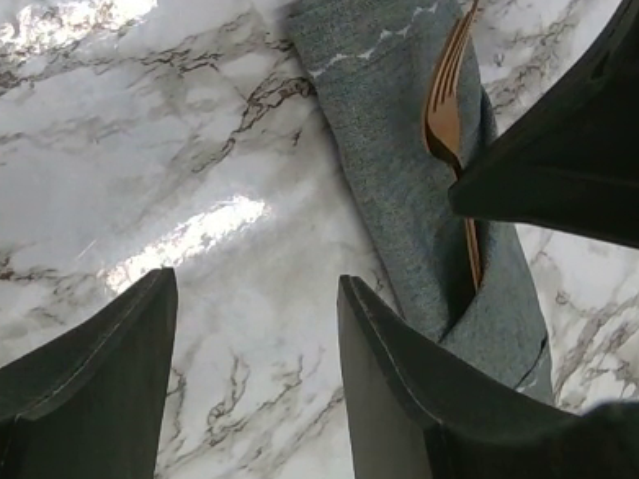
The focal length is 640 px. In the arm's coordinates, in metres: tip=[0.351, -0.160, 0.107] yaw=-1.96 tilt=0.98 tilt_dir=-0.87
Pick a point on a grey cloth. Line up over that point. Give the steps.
Grey cloth: pixel (376, 10)
Where the gripper would land: (118, 254)
Error right in the picture ≈ 0.095 m
Error up in the picture ≈ 0.092 m
Picture right, in the arm's axes = (cos(yaw), sin(yaw)) = (cos(-1.96), sin(-1.96)) = (-0.379, -0.925)
Picture up, in the arm's axes = (-sin(yaw), cos(yaw)) = (0.925, -0.379)
Move = error right × picture right + error up × picture up = 0.095 × (-0.379, -0.925) + 0.092 × (0.925, -0.379) = (0.049, -0.123) m
New position = tip + move = (0.351, -0.160) + (0.049, -0.123) = (0.400, -0.283) m
Length of the move = √(0.049² + (-0.123)²) = 0.132 m
Lined up before the move (within 0.02 m)? 0.132 ≥ 0.02, so no
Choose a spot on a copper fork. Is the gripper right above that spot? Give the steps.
Copper fork: pixel (442, 120)
Where the gripper would land: (118, 254)
Error right in the picture ≈ 0.115 m
Error up in the picture ≈ 0.049 m
Picture right, in the arm's axes = (cos(yaw), sin(yaw)) = (cos(-1.96), sin(-1.96)) = (-0.379, -0.925)
Picture up, in the arm's axes = (-sin(yaw), cos(yaw)) = (0.925, -0.379)
Move = error right × picture right + error up × picture up = 0.115 × (-0.379, -0.925) + 0.049 × (0.925, -0.379) = (0.002, -0.125) m
New position = tip + move = (0.351, -0.160) + (0.002, -0.125) = (0.353, -0.285) m
Length of the move = √(0.002² + (-0.125)²) = 0.125 m
Lined up (within 0.02 m)? 0.125 ≥ 0.02, so no
